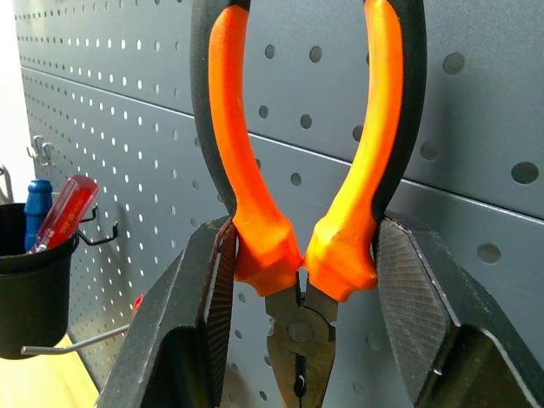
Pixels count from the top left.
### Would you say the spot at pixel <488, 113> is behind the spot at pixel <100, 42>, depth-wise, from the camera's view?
No

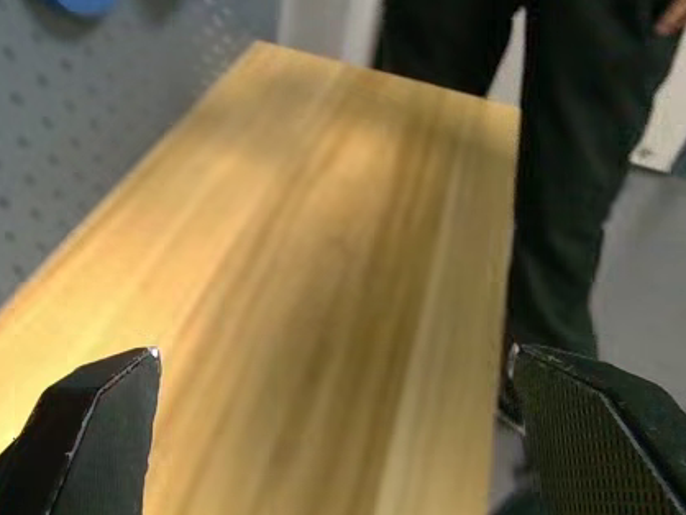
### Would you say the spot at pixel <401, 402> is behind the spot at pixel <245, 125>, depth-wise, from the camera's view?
No

